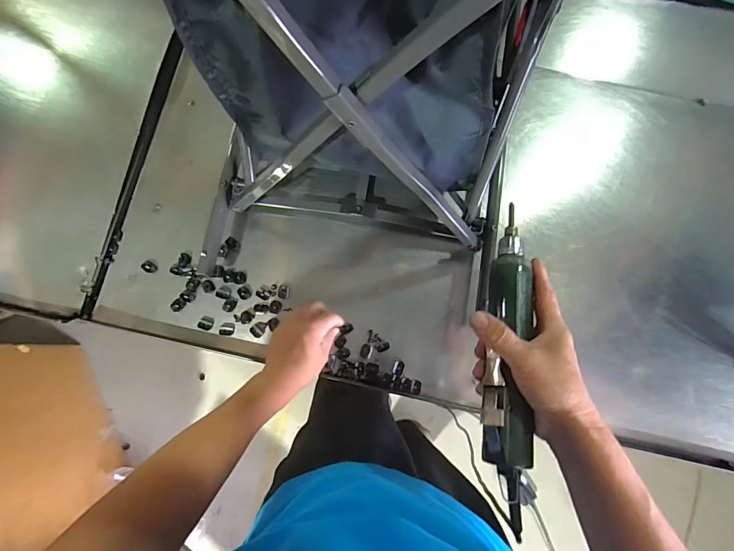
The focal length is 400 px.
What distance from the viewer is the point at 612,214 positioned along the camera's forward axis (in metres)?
0.624

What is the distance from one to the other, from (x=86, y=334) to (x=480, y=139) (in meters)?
1.391

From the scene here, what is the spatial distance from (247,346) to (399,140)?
346mm

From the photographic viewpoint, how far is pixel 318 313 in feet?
1.662

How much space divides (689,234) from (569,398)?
526 mm

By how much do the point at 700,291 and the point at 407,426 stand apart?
2.484 feet

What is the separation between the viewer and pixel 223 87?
0.413 m

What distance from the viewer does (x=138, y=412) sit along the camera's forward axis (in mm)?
1310

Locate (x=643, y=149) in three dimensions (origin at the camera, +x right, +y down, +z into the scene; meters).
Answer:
(0.444, -0.202, 0.647)

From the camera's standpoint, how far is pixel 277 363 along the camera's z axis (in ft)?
1.528

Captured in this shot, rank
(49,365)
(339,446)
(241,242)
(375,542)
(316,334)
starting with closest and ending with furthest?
(375,542), (316,334), (339,446), (241,242), (49,365)

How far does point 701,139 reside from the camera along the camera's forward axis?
26.54 inches

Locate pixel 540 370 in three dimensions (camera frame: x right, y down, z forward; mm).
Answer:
(134, 73, 310)

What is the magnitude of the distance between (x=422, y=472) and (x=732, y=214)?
33.88 inches

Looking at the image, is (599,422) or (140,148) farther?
(140,148)

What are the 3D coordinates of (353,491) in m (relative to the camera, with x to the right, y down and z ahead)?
(-0.012, 0.189, 0.352)

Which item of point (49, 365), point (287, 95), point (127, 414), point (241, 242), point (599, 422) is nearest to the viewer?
point (599, 422)

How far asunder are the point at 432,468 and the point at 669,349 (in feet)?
2.183

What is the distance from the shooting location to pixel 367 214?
592 millimetres

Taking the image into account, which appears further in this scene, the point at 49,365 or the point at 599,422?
the point at 49,365

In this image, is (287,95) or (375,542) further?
(287,95)

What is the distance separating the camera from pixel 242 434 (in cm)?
40.6

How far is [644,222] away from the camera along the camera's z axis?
2.058 ft
